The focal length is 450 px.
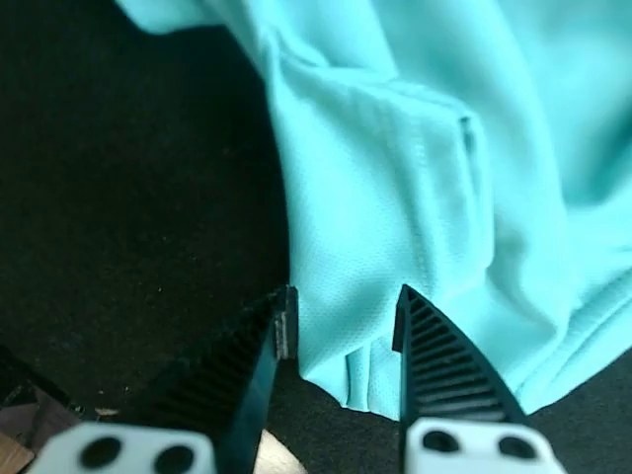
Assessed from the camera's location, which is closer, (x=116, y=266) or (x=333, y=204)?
(x=333, y=204)

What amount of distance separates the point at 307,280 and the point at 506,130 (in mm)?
76

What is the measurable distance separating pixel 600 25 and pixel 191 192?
0.136 m

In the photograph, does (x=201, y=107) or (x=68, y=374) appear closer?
(x=201, y=107)

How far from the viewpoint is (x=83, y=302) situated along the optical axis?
0.588ft

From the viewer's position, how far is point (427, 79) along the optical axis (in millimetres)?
132

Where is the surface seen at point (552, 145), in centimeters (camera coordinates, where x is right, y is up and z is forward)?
(7.3, 2.6, 13.6)

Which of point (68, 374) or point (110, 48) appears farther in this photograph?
point (68, 374)

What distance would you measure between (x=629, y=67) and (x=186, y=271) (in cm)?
15.9

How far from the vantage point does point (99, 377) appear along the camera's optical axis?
19.5 centimetres

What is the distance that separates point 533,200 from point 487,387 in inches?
2.85

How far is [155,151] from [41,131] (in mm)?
38

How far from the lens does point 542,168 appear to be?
13.4 centimetres

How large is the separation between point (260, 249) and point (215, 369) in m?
0.074

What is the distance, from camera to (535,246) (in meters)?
0.144

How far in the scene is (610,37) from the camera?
0.128m

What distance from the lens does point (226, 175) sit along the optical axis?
15.6cm

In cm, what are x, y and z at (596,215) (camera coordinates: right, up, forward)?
(9.1, 0.5, 14.3)

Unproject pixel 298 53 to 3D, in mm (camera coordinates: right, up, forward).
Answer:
(-3, 50, 126)

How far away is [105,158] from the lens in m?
0.154

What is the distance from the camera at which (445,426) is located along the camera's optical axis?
3.08 inches
